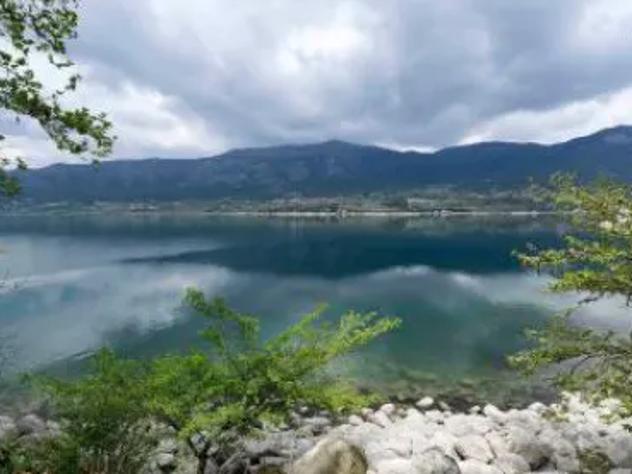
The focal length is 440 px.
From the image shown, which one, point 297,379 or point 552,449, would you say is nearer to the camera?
point 297,379

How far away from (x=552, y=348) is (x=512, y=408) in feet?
45.4

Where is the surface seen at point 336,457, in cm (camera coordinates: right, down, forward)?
(45, 534, 1015)

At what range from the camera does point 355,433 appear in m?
15.1

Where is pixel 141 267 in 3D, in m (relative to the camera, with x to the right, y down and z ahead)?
(-25.56, 4.79, 61.50)

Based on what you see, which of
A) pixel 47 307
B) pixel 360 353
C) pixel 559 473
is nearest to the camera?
pixel 559 473

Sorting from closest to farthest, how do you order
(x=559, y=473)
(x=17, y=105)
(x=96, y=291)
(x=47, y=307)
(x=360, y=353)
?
1. (x=17, y=105)
2. (x=559, y=473)
3. (x=360, y=353)
4. (x=47, y=307)
5. (x=96, y=291)

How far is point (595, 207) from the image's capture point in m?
7.11

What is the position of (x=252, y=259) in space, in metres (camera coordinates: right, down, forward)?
(-10.98, 4.18, 72.87)

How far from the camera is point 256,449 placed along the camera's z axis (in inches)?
509

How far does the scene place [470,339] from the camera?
29.6 metres

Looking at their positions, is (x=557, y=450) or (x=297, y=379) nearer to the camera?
(x=297, y=379)

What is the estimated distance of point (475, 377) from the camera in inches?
916

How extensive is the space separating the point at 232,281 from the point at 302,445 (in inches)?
1556

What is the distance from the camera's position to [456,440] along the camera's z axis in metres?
13.9

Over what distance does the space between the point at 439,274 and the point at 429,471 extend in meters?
47.8

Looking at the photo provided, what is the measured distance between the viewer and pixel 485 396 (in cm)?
2111

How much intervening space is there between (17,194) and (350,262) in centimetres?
6435

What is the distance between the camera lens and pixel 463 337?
29990 millimetres

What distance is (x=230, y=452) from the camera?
12.2 m

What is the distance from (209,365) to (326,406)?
8.17ft

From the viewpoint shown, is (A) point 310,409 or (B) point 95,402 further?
(A) point 310,409

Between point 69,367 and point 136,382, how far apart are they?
18563 millimetres
